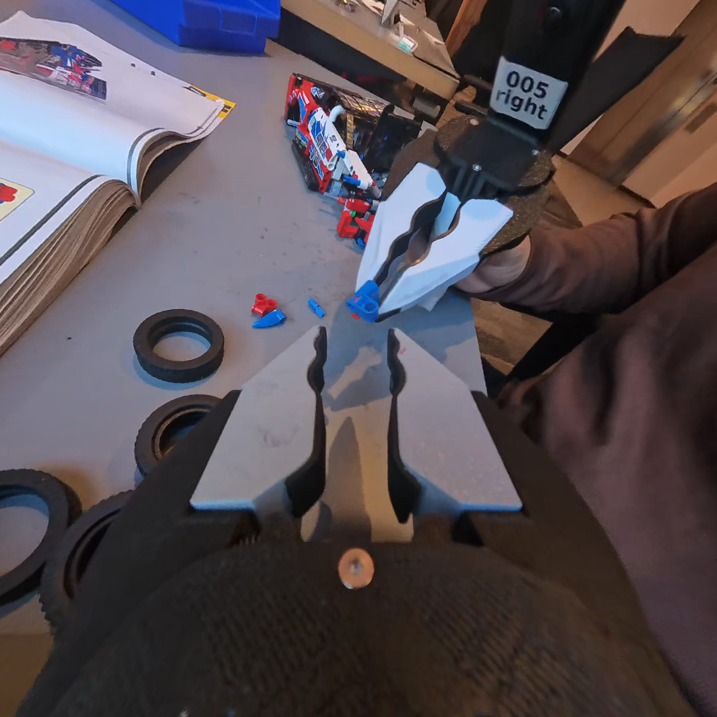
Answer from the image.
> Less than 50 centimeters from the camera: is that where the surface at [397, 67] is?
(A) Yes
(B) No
B
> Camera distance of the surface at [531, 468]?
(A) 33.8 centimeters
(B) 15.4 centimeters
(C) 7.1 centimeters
C
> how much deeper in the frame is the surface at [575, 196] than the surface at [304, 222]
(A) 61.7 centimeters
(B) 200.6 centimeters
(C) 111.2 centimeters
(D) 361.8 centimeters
D
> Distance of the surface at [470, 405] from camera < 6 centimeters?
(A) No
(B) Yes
A
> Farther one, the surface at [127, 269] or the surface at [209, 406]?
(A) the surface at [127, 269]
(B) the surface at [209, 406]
A
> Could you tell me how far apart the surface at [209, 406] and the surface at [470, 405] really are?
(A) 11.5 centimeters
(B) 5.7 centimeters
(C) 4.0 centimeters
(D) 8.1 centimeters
A
